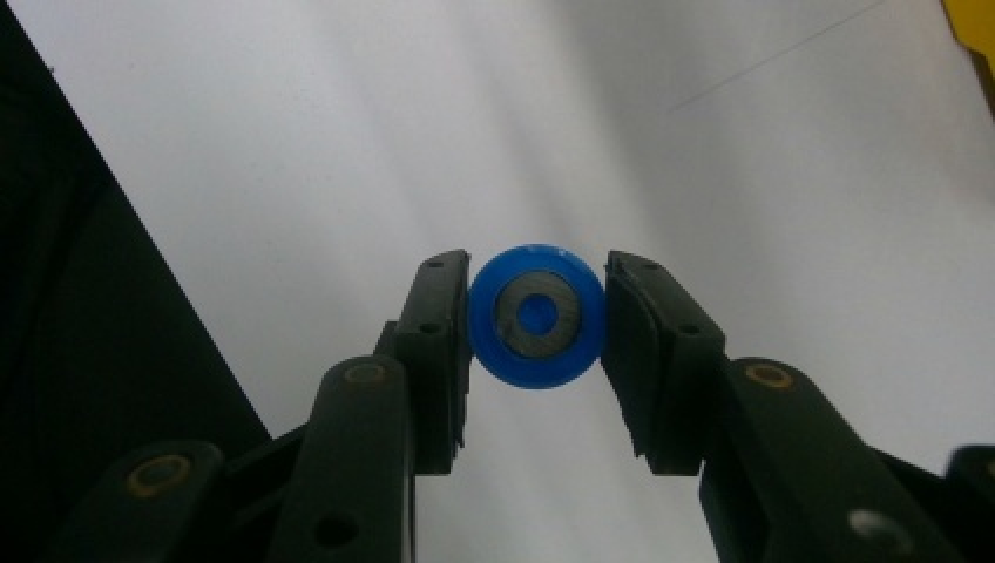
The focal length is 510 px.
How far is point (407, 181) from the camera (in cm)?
20.6
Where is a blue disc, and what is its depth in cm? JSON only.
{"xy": [536, 294], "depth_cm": 8.9}
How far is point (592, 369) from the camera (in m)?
0.218
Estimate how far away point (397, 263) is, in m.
0.211
